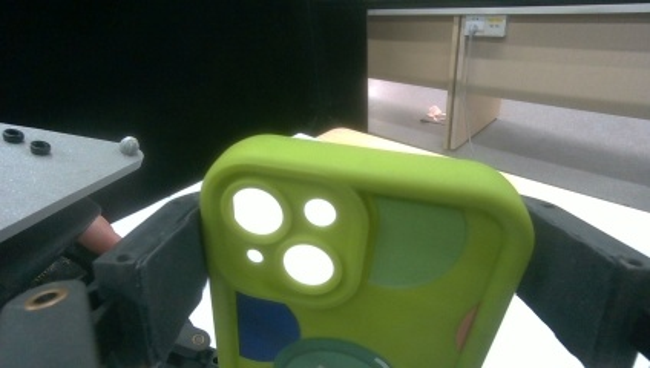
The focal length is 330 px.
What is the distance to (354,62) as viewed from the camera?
1.380m

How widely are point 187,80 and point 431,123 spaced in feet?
5.046

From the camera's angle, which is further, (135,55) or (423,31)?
(423,31)

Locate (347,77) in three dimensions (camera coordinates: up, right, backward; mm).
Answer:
(463, 96, -1439)

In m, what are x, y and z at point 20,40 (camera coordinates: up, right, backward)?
(0.315, -0.666, -0.726)

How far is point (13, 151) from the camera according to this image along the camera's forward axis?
0.087m

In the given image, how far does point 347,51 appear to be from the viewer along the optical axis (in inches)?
54.16

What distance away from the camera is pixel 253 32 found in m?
1.228

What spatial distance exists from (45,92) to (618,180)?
2038 mm

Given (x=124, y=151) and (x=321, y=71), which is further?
(x=321, y=71)

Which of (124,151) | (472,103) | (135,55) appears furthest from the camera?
(472,103)

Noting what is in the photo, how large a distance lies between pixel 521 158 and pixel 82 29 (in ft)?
5.935

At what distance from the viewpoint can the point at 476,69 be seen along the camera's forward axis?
1.527 meters

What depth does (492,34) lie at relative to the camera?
1401 millimetres

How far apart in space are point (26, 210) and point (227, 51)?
121.1 cm

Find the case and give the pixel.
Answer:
[368, 259]

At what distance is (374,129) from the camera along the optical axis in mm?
2147

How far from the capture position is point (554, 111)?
2079 millimetres
